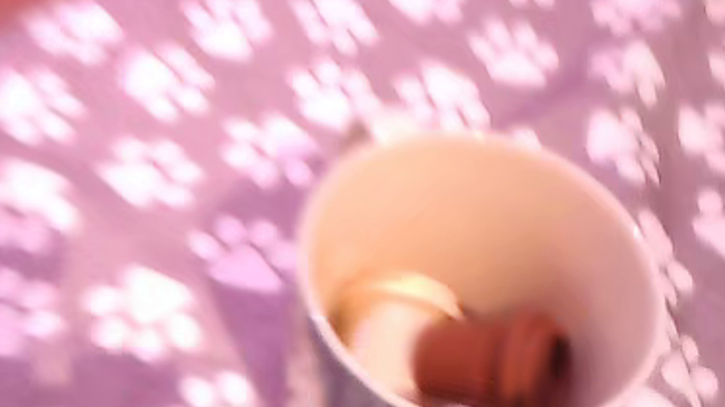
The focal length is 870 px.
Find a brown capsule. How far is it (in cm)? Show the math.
Position in the image: (506, 365)
Endpoints: (413, 368), (570, 368)
Span in the image = 570 − 413 = 157 px
Physical span ≈ 3.9 cm
Depth = focal length × physical span / span in the image = 870 × 3.9 / 157 = 21.6 cm
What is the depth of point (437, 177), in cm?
22.4
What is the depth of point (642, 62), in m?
0.336
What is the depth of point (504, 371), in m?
0.210
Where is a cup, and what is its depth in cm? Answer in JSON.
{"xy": [485, 214], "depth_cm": 23.0}
